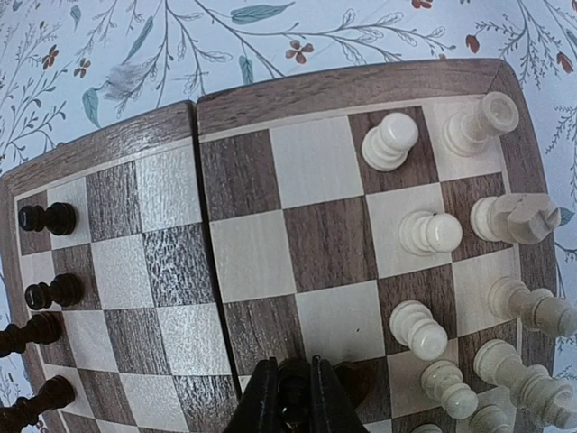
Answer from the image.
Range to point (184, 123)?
11.4 cm
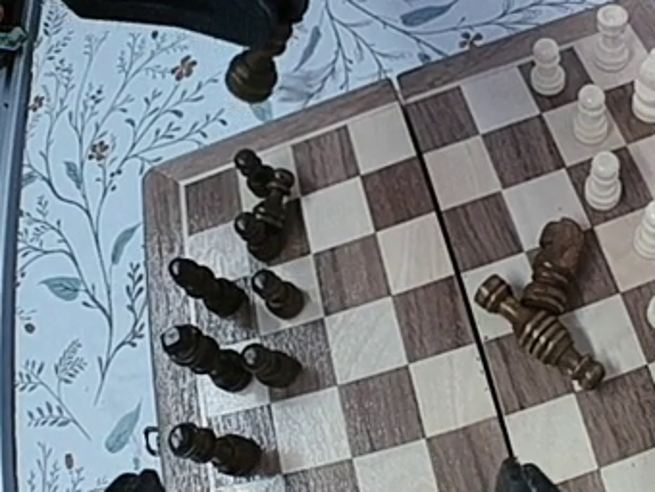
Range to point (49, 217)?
39.1 cm
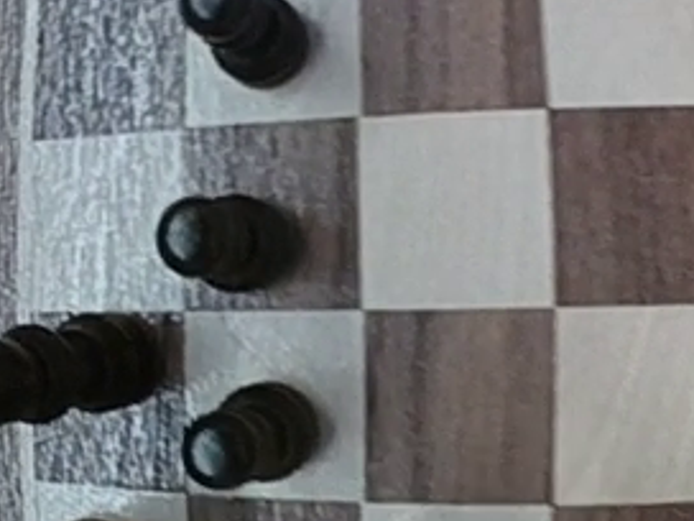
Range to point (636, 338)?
12.7 cm
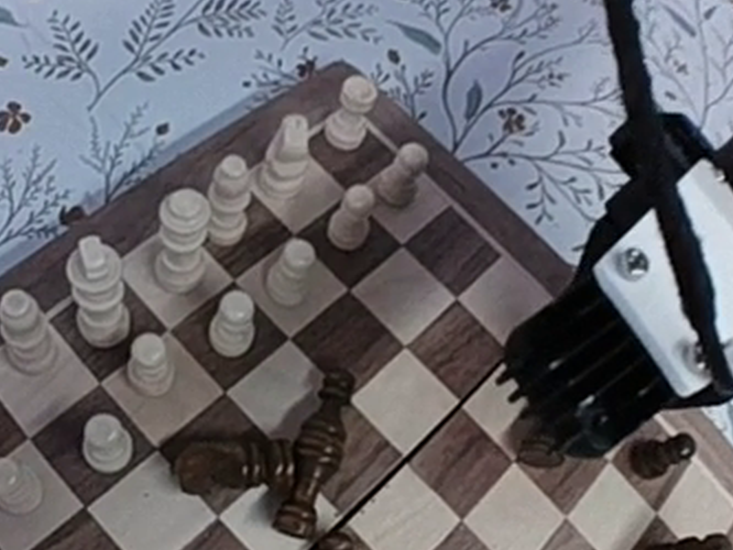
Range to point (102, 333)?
23.6 cm
